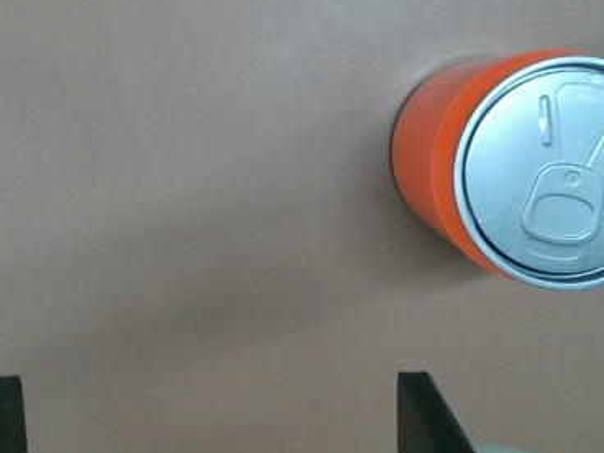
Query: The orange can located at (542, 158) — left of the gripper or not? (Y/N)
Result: N
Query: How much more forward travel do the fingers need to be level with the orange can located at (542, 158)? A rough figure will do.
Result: That'd be 11 in.
